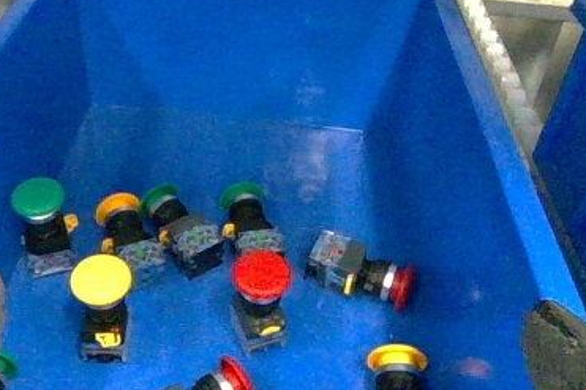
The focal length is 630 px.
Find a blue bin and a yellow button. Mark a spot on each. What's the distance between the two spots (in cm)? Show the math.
Blue bin: at (136, 71), depth ≈ 67.3 cm
Yellow button: at (101, 280), depth ≈ 41.6 cm
Offset across the image ≈ 17.5 cm
Depth offset = 67.3 - 41.6 = 25.7 cm
Straight-line distance = √(offset across the image² + depth offset²) = √(17.5² + 25.7²) = 31.1 cm
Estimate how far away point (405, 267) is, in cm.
49.5
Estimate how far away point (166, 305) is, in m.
0.484
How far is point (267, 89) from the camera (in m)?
0.666
